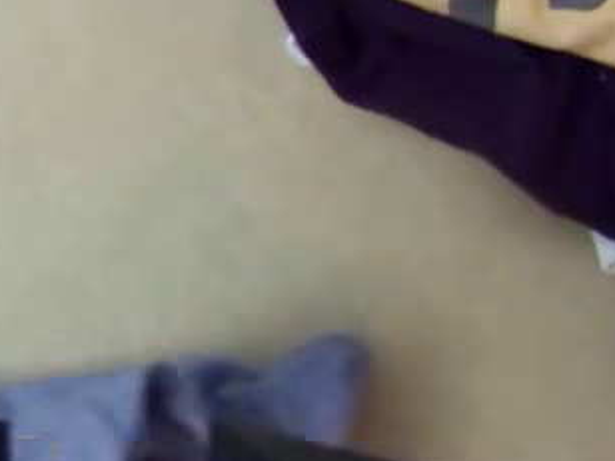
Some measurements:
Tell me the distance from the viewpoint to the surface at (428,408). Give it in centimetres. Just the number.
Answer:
21.2
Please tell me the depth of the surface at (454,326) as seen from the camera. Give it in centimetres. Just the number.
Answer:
22.0
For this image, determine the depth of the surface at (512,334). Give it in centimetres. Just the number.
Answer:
21.7
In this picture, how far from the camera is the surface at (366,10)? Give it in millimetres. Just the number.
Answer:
198
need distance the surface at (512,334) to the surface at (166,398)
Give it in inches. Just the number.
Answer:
4.5
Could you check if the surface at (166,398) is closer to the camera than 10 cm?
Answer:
No.
